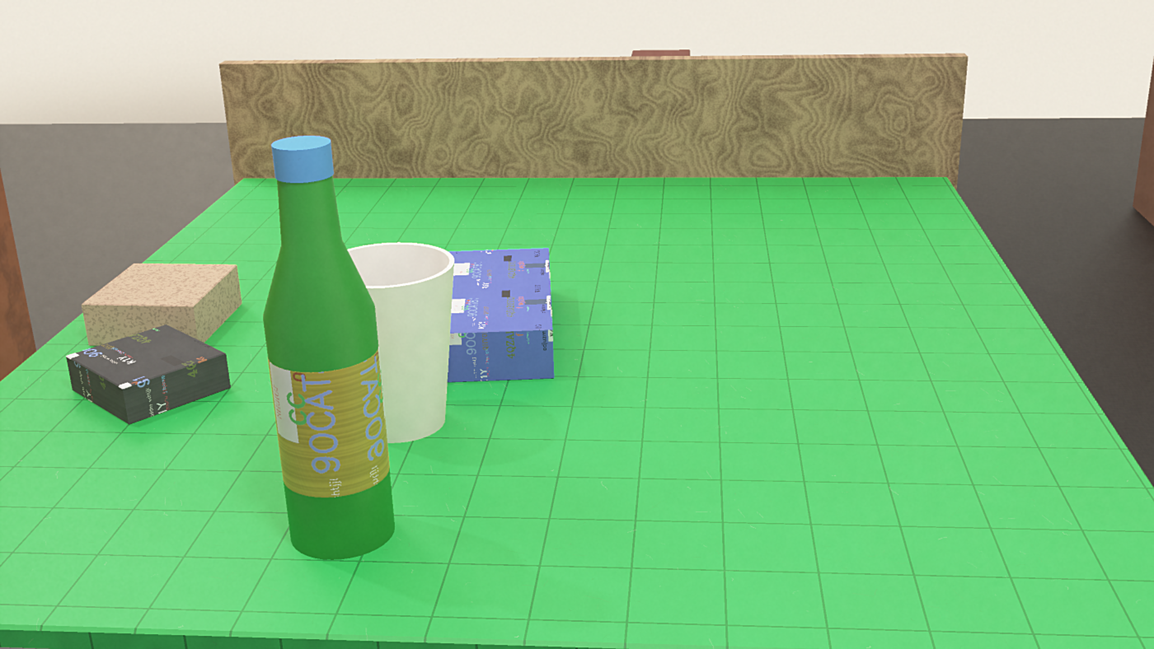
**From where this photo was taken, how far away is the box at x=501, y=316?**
95.2 cm

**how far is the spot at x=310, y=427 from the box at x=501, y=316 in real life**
28.1 cm

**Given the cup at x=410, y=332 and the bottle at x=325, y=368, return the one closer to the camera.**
the bottle

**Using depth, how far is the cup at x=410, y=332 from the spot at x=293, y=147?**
19.2 cm

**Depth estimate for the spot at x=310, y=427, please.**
69.2 cm

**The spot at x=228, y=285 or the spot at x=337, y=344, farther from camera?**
the spot at x=228, y=285

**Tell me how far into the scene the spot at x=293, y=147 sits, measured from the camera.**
65.6 cm

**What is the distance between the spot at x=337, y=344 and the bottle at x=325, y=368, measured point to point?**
1.5 cm

